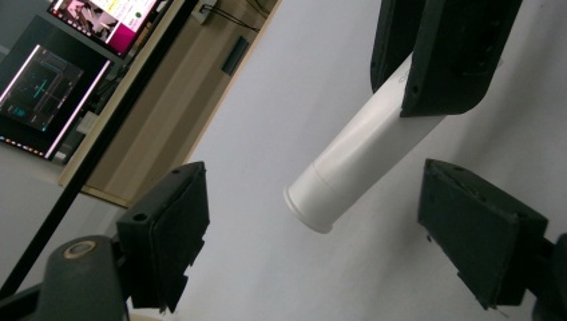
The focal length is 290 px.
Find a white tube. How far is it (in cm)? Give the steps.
Position in the image: (379, 137)
Edges: (345, 128), (387, 170)
Apparent size = √((387 - 345)² + (170 - 128)²) = 59 px
Real size ≈ 2.3 cm
Distance = focal length × real size / apparent size = 290 × 2.3 / 59 = 11.3 cm
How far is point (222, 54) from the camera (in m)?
1.464
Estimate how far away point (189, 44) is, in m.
1.374
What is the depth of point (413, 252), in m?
0.128
